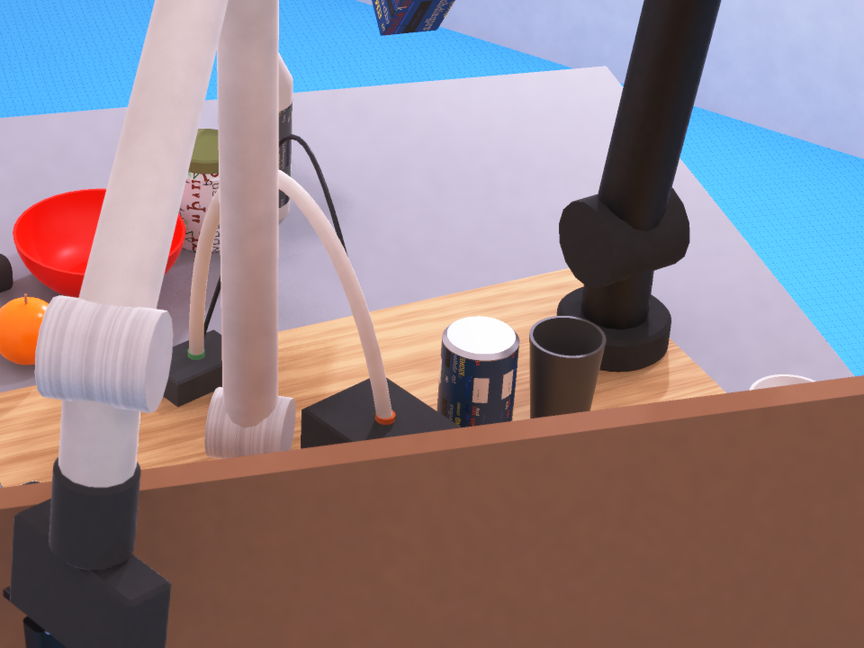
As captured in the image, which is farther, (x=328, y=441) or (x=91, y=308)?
(x=328, y=441)

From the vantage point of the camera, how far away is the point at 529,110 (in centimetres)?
252.0

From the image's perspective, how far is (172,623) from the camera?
137.1 cm

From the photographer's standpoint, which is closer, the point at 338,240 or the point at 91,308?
the point at 91,308

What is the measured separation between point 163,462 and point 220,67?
0.535 metres

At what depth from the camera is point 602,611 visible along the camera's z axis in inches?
58.03

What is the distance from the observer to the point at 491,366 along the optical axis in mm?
1876

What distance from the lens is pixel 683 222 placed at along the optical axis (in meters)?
2.042

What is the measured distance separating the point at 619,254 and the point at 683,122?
0.136 meters

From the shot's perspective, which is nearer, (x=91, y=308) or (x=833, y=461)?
(x=91, y=308)

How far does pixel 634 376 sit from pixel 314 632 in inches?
28.77

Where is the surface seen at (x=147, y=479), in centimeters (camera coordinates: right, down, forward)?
(-16.8, 9.2, 131.9)

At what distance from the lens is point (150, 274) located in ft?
3.818

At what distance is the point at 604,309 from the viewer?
2.070m

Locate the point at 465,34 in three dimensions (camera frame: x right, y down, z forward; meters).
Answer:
(0.071, -0.608, 4.701)

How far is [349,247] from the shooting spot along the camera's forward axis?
2.246m

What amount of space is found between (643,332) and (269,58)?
2.289 feet
